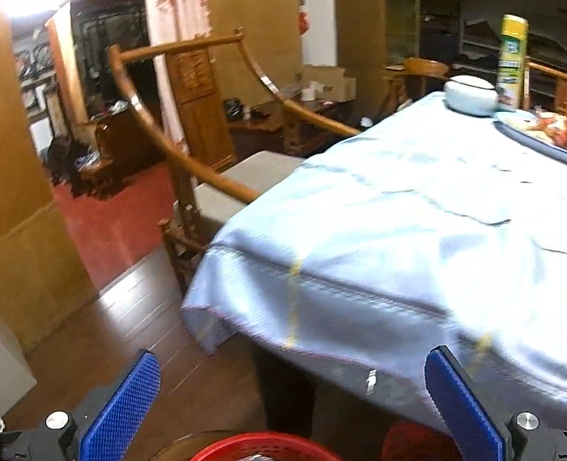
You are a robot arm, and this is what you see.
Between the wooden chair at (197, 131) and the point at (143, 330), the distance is 0.778 m.
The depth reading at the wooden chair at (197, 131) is 0.981 m.
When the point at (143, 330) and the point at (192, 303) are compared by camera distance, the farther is the point at (143, 330).
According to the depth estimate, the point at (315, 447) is 0.291 m from the camera.
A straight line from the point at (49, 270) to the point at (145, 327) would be 0.550 m long.
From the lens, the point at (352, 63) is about 2.226 m away.
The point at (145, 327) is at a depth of 1.180 m.
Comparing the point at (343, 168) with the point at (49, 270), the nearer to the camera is the point at (343, 168).
